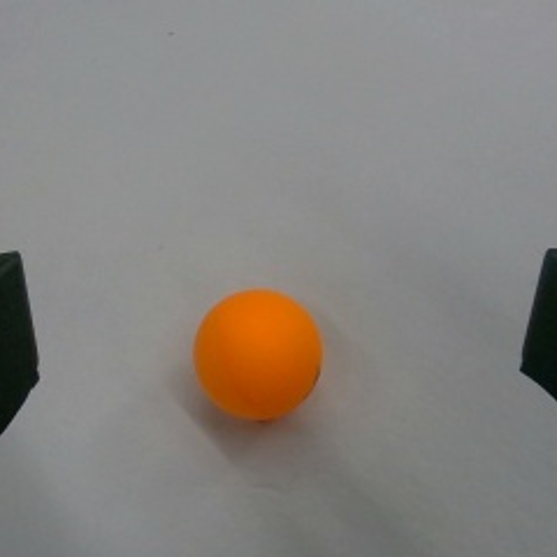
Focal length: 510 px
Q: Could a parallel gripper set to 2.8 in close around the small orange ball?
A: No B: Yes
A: B: Yes
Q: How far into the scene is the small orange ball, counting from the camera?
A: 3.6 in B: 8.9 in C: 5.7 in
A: C: 5.7 in
